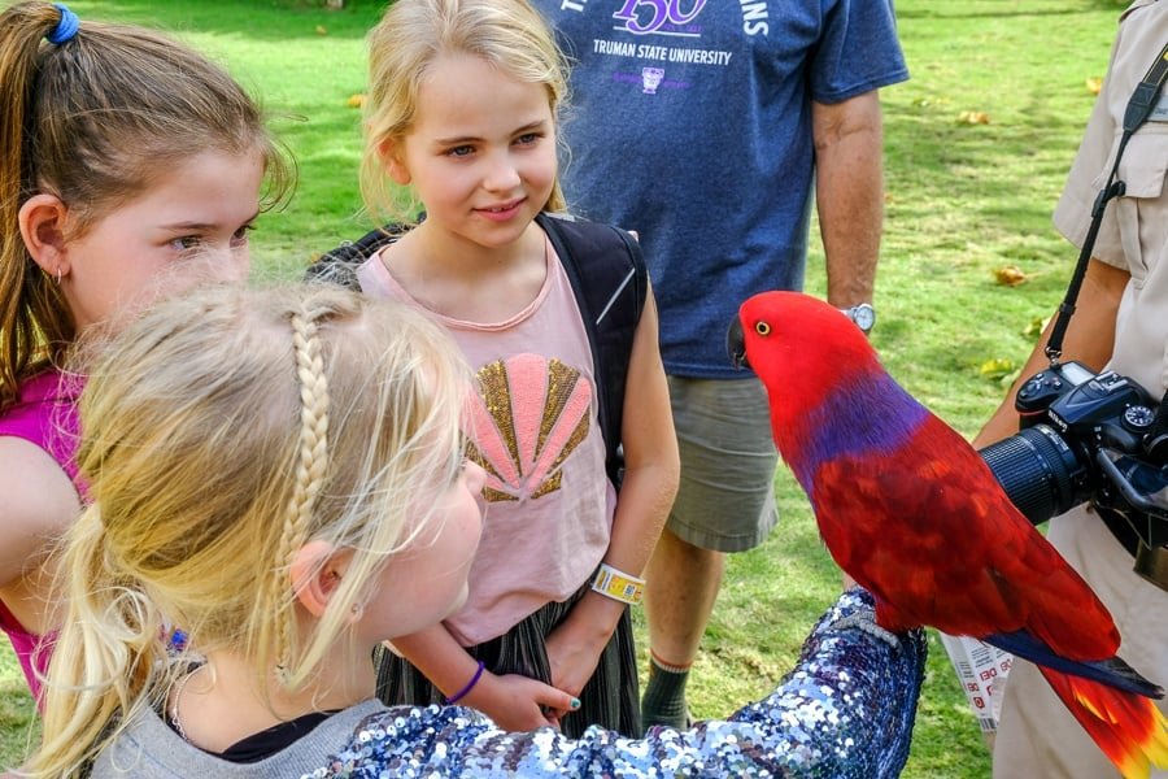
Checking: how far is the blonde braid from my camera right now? 1.19 m
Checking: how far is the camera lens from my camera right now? 1.48 m
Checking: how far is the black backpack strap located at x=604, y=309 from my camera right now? 1.61 m
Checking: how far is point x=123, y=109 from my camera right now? 1.42 m
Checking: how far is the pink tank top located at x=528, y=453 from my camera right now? 1.59 m
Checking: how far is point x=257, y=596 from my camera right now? 1.20 m
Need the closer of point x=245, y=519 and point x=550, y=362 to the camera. Point x=245, y=519
